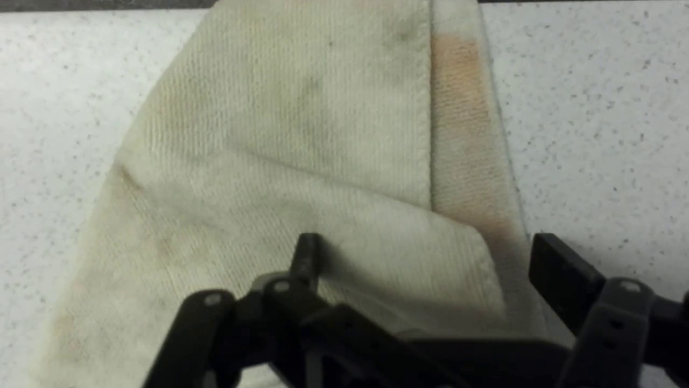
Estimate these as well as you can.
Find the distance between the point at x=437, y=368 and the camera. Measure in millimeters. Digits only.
76
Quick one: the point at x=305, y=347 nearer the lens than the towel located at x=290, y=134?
Yep.
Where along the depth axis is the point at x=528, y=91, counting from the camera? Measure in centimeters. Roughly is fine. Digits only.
17
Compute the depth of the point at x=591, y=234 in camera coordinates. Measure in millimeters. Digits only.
170
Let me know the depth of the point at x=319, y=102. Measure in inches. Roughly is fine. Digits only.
7
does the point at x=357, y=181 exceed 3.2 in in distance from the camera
Yep.
